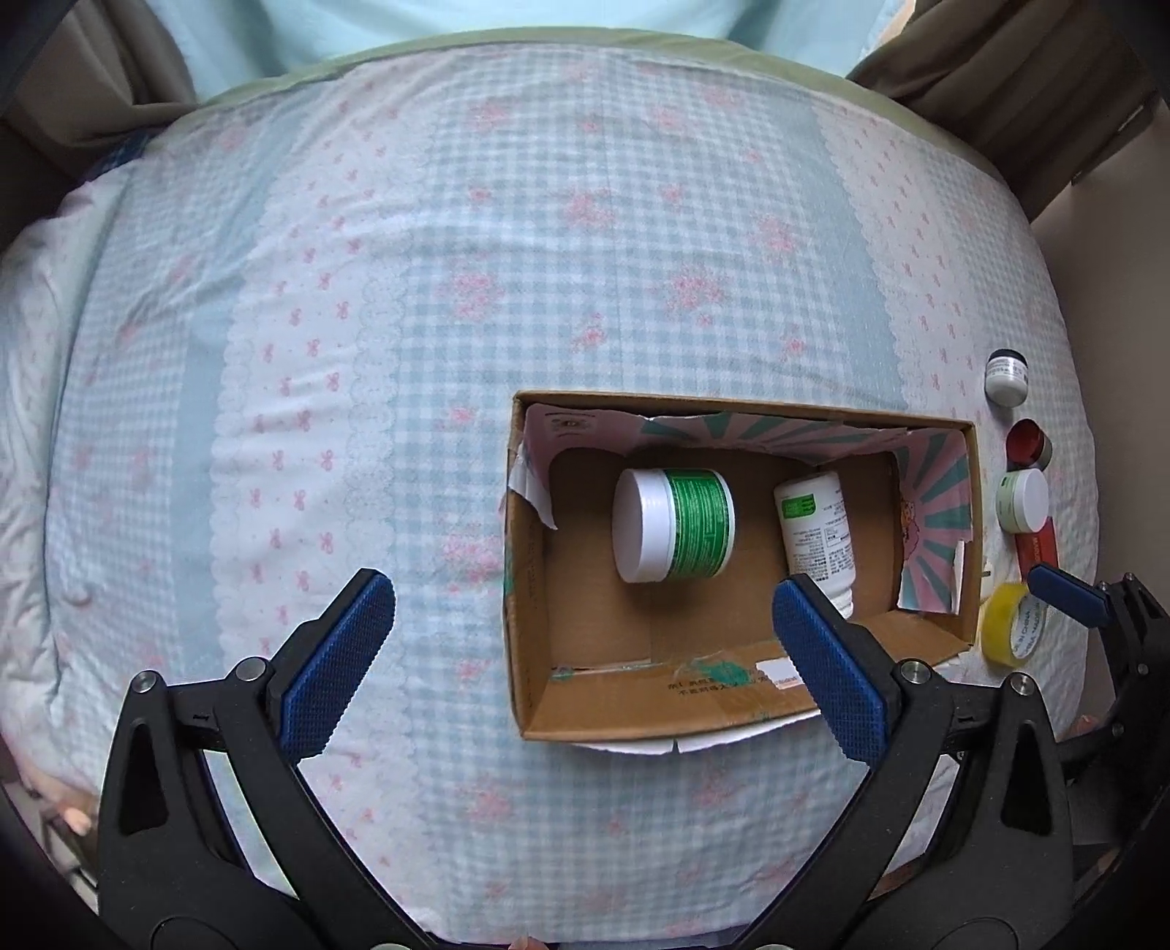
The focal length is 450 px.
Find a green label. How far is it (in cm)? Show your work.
Location: (700, 503)
Edge pixels: (696, 470), (699, 576)
Span in the image = √((699 - 696)² + (576 - 470)²) = 106 px
Actual span ≈ 6.1 cm
Depth = focal length · actual span / span in the image = 450 · 6.1 / 106 = 25.9 cm
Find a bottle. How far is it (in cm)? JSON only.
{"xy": [814, 522], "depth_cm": 27.2}
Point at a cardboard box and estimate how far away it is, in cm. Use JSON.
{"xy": [607, 658], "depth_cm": 28.7}
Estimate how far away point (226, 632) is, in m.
0.264
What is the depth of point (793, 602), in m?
0.098
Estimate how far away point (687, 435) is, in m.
0.267
